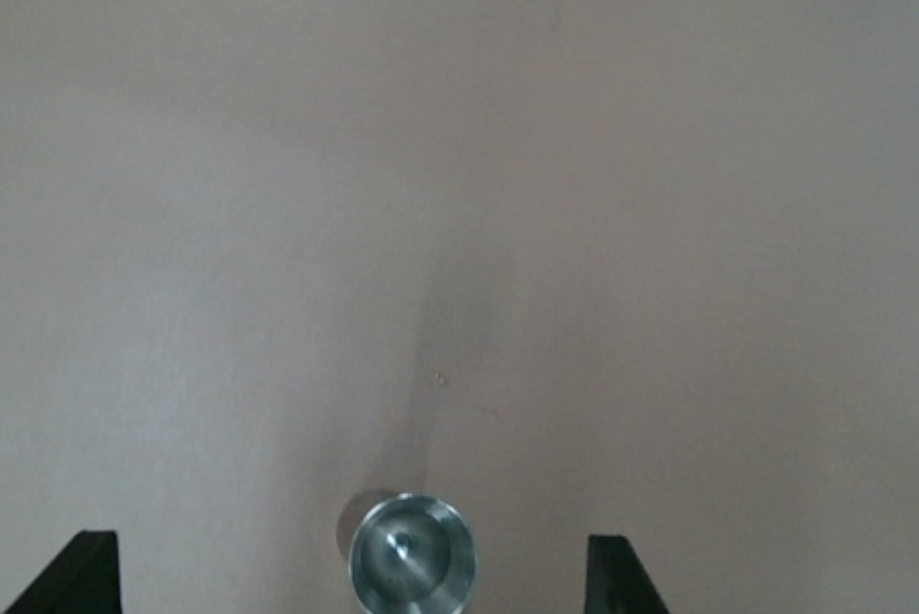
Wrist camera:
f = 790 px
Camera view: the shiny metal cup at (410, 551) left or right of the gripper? Right.
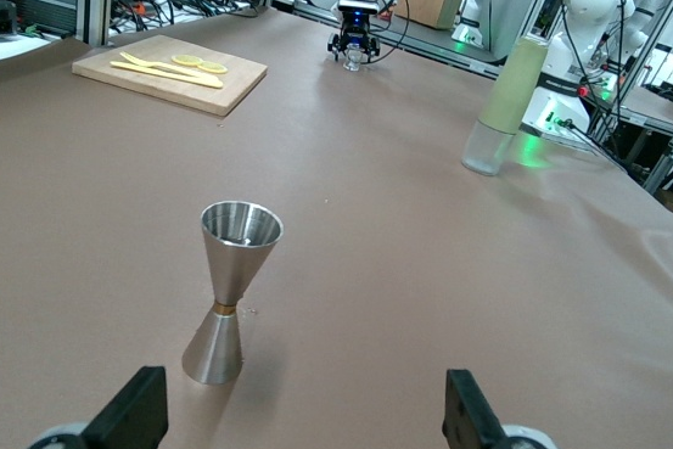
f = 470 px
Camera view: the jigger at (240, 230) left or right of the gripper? Left.
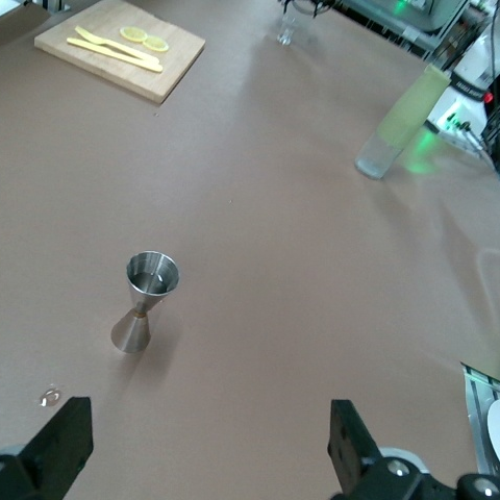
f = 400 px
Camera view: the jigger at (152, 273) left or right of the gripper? Left.
